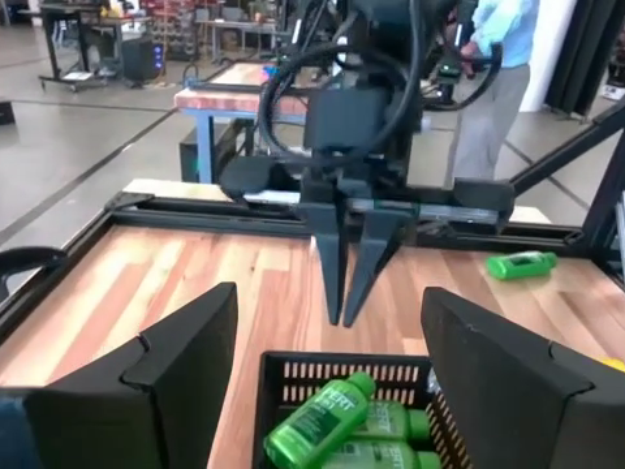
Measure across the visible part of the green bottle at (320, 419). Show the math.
Physical size ≈ 3.8 cm
Edge pixels: (305, 402), (343, 443)
Apparent size = sqrt((343 - 305)^2 + (443 - 402)^2) = 56 px
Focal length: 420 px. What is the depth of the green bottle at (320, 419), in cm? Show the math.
Distance from the camera = focal length * physical size / apparent size = 420 * 3.8 / 56 = 28.5 cm
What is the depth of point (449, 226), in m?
0.64
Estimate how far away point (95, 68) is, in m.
5.08
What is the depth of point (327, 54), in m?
0.26
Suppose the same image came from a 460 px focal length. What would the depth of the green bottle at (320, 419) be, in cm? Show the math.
Distance from the camera = focal length * physical size / apparent size = 460 * 3.8 / 56 = 31.2 cm
